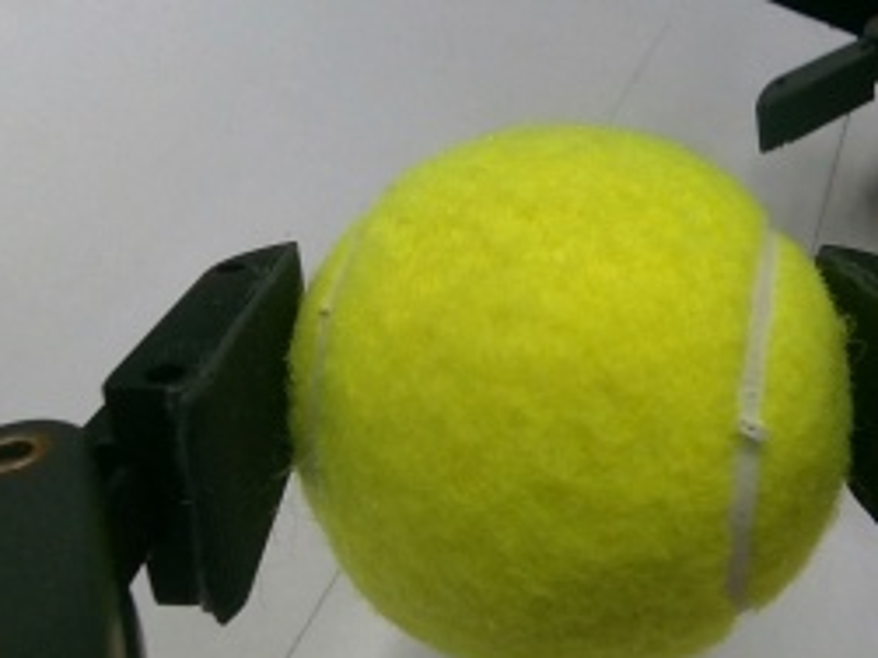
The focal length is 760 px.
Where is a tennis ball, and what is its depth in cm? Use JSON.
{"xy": [571, 407], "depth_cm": 6.0}
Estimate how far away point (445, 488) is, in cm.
6.3
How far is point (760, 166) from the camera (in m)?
0.31
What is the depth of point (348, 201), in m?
0.26
